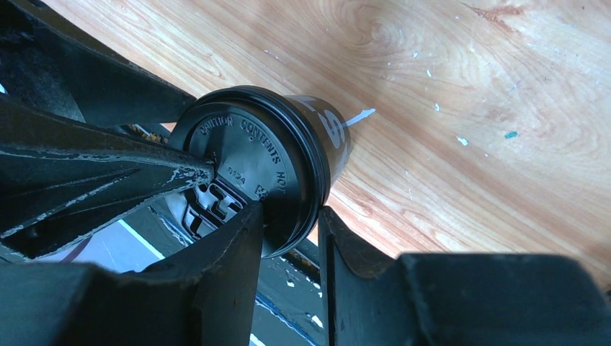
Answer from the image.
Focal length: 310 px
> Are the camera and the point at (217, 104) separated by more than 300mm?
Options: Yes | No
No
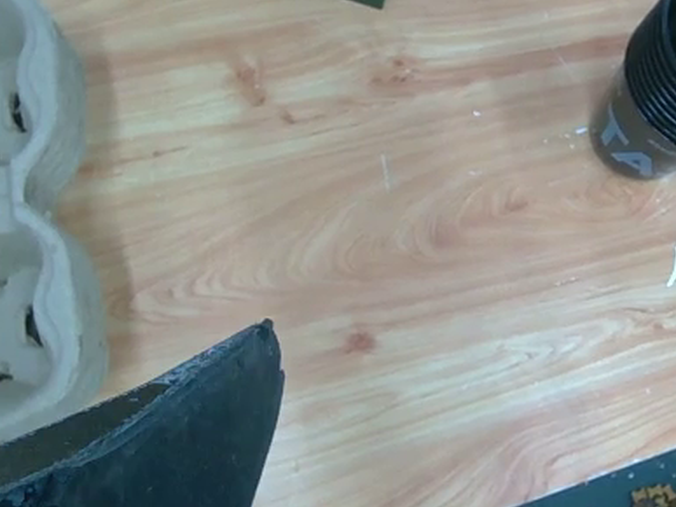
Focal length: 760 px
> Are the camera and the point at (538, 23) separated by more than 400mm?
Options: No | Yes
Yes
